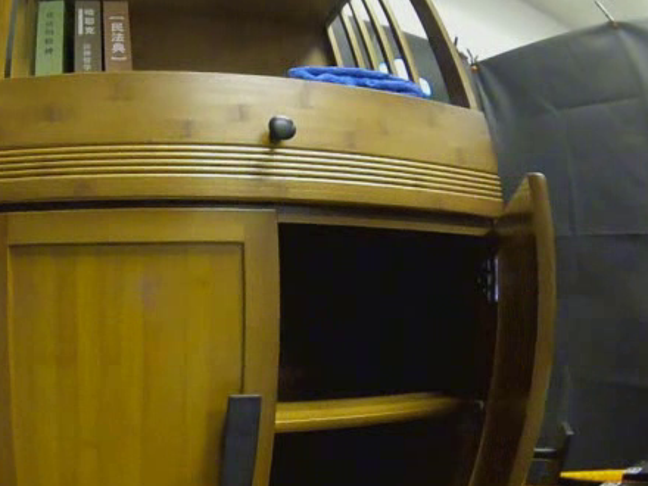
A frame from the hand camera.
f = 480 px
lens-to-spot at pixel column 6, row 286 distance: 33 centimeters
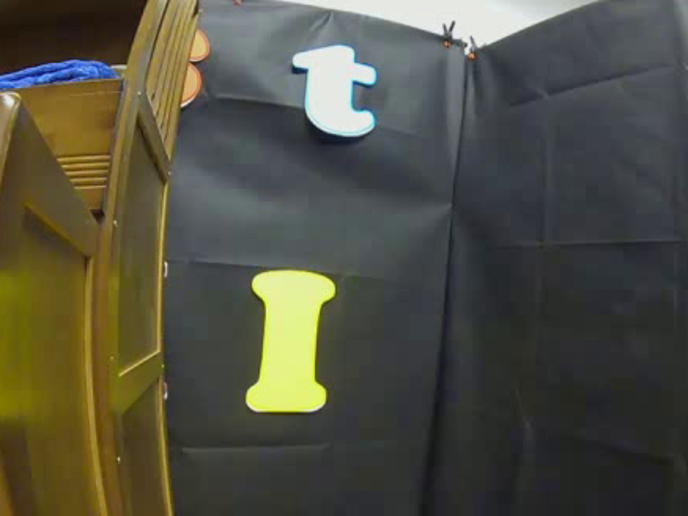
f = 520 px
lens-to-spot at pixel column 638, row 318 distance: 71 centimeters
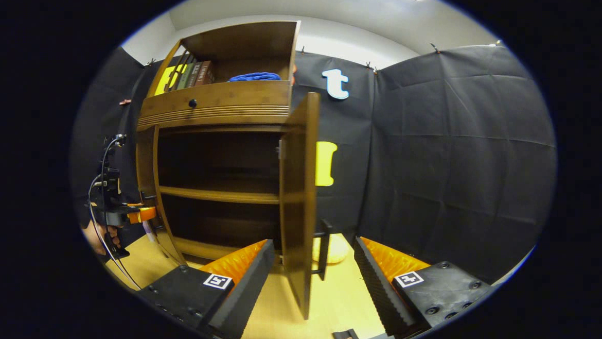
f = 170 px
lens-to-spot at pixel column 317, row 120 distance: 16 centimeters
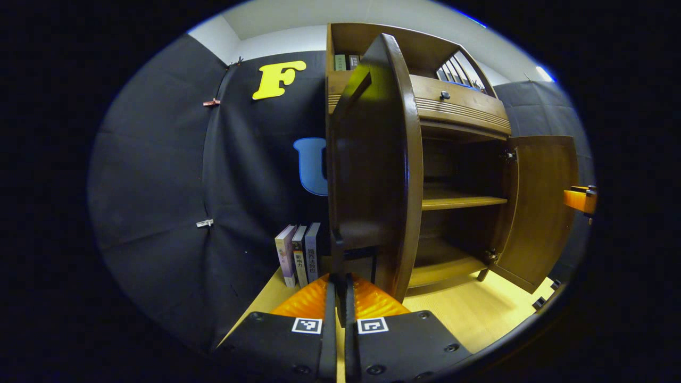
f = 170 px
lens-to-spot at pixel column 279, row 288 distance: 54 centimeters
